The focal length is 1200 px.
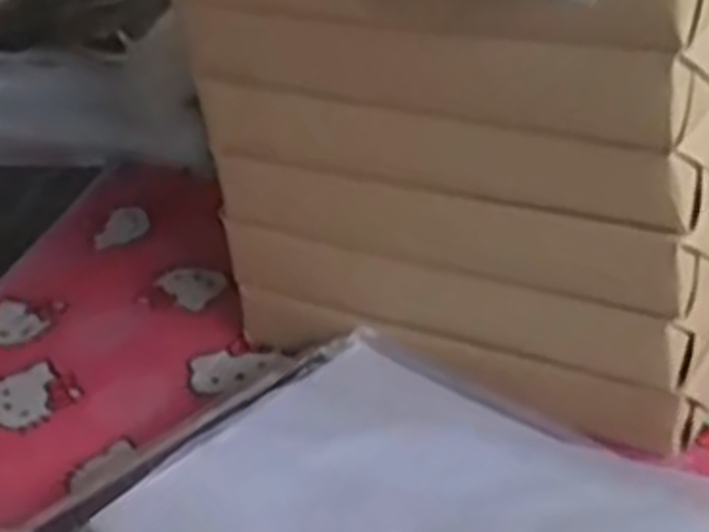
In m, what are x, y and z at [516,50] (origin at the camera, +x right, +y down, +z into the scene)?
(0.101, -0.134, 0.744)

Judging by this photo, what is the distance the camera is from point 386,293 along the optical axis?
3.060ft

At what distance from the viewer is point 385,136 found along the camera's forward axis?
861 mm

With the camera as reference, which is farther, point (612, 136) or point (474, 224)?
point (474, 224)

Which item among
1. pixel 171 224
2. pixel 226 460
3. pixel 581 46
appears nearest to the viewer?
pixel 581 46

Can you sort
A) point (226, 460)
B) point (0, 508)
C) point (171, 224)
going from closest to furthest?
point (226, 460) → point (0, 508) → point (171, 224)

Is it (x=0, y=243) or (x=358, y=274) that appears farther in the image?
(x=0, y=243)

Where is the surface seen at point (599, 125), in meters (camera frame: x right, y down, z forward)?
(0.153, -0.088, 0.739)

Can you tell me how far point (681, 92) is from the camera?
70.5cm

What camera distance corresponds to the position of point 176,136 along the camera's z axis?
4.485 ft

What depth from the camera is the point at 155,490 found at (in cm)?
81.7

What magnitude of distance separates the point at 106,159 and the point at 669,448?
2.648ft

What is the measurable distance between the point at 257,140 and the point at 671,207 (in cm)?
33.3

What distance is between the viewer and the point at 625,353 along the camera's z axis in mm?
823

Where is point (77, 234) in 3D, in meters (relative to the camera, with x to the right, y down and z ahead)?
(-0.290, -0.033, 1.284)

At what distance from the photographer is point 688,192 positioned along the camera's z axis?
2.445 feet

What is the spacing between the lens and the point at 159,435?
941mm

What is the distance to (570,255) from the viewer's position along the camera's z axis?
2.674 feet

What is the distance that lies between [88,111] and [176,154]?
106mm

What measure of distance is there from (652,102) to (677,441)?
0.260 meters

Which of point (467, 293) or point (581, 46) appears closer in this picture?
point (581, 46)

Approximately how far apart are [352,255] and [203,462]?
0.204 m

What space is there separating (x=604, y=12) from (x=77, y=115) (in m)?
0.839
